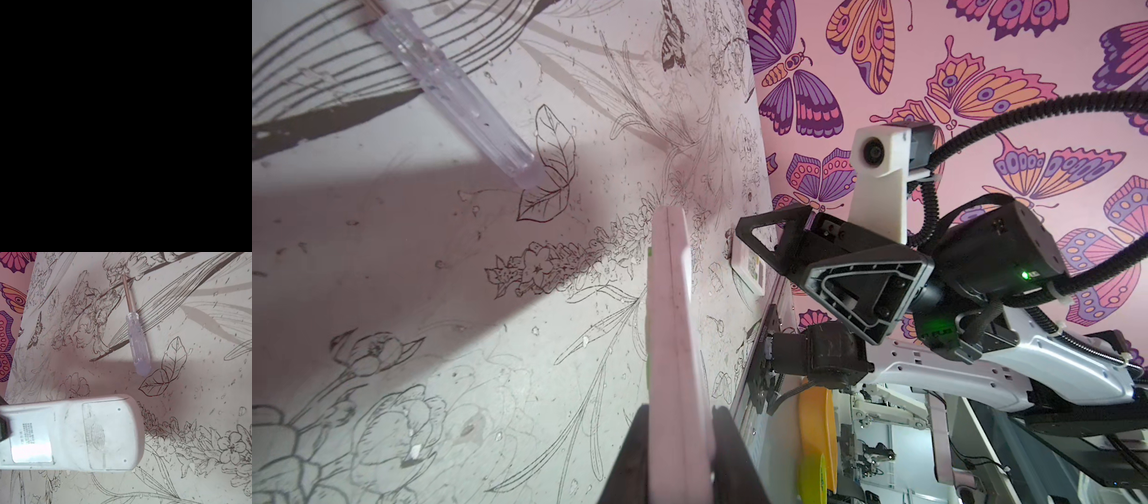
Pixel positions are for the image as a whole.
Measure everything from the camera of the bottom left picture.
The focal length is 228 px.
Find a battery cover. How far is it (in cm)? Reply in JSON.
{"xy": [107, 436], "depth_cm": 16.9}
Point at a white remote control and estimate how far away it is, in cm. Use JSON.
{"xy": [69, 436], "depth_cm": 17.9}
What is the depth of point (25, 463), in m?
0.199
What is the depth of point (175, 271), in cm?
24.1
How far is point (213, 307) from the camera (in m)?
0.201
